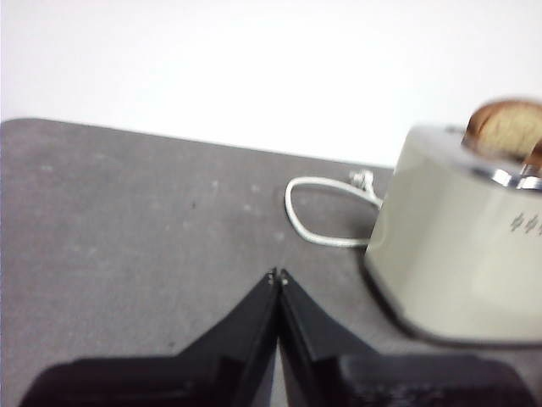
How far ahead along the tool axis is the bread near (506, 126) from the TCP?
roughly 10.8 in
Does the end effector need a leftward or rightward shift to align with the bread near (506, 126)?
right
